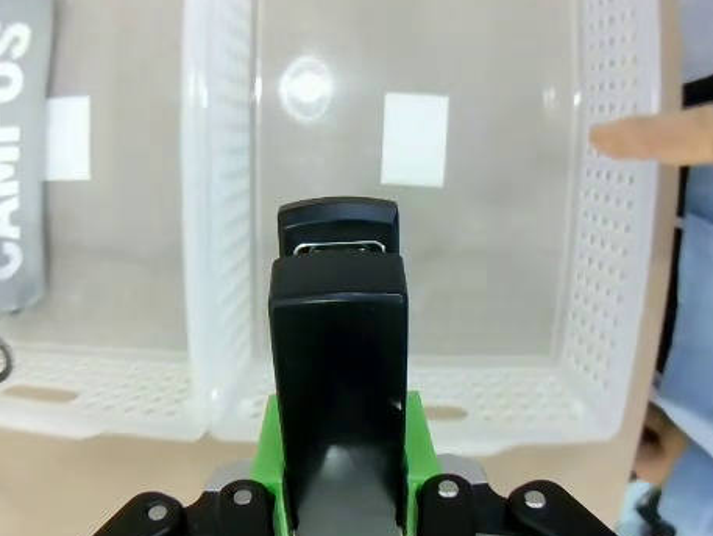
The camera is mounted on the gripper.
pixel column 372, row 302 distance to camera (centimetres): 10.4
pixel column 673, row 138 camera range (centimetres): 18.0
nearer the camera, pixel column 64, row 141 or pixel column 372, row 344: pixel column 372, row 344
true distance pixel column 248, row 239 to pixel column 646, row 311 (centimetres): 25.3
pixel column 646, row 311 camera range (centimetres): 33.3
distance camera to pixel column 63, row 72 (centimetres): 29.7
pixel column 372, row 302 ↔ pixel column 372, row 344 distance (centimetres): 0.9
